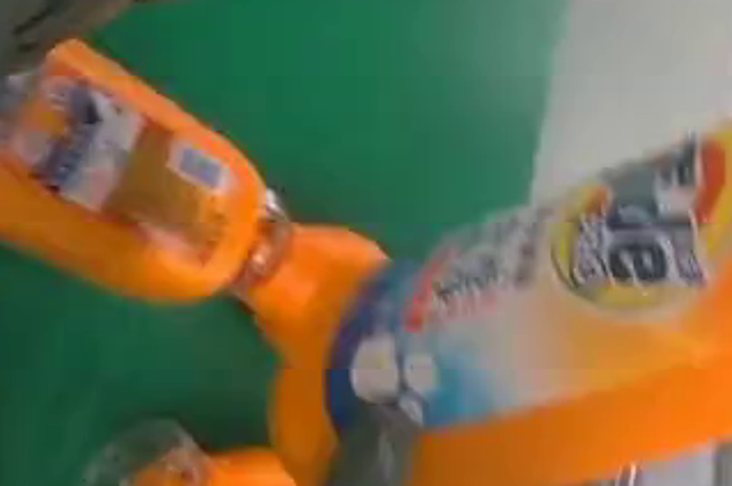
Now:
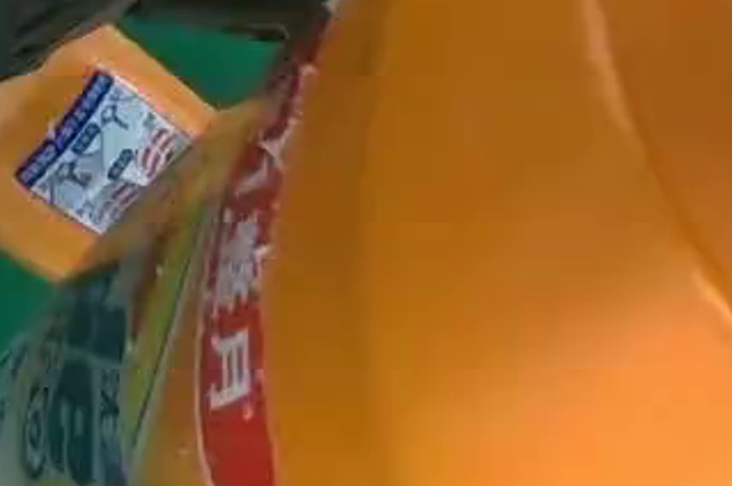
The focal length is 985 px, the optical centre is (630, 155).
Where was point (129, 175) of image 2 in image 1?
out of view
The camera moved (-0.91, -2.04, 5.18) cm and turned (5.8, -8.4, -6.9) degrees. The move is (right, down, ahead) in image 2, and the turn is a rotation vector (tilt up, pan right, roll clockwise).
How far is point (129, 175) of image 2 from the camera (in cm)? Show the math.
Match in image 1: out of view, so can't triangulate
Depth ≈ 32.1 cm
